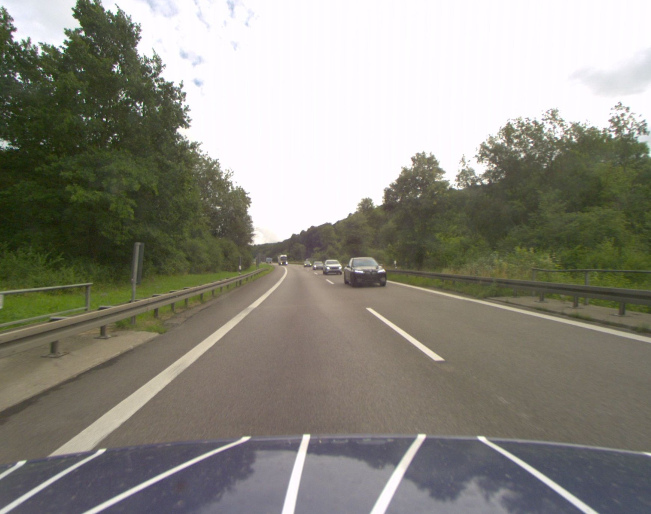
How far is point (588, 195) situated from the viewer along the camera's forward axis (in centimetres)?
3060

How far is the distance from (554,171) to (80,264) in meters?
36.4

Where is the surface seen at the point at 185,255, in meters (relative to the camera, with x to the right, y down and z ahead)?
(-12.50, -0.11, 29.58)

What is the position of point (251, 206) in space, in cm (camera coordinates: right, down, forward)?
(-1715, -1137, 7674)

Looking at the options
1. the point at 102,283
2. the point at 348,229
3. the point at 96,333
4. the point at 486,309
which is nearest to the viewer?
the point at 96,333

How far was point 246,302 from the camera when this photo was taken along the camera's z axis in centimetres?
1449

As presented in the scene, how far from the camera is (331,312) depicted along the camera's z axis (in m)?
11.5

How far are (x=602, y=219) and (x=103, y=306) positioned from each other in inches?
1092

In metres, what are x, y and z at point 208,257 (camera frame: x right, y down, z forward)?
(-12.56, 0.02, 35.62)

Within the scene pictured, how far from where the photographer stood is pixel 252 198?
255ft

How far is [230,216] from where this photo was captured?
6237cm

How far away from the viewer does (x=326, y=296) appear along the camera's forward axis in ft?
53.8

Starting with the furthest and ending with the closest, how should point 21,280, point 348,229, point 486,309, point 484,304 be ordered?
point 348,229, point 21,280, point 484,304, point 486,309

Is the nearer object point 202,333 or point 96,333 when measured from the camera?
point 96,333

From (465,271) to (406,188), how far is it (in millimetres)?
15952

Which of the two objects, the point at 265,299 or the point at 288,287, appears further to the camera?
the point at 288,287

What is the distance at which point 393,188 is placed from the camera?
115ft

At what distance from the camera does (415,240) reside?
115ft

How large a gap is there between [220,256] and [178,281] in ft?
56.9

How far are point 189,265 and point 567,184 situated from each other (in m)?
34.1

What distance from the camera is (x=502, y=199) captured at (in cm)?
3479

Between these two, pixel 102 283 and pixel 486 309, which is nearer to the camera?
pixel 486 309

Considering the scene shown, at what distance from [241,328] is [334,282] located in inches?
690
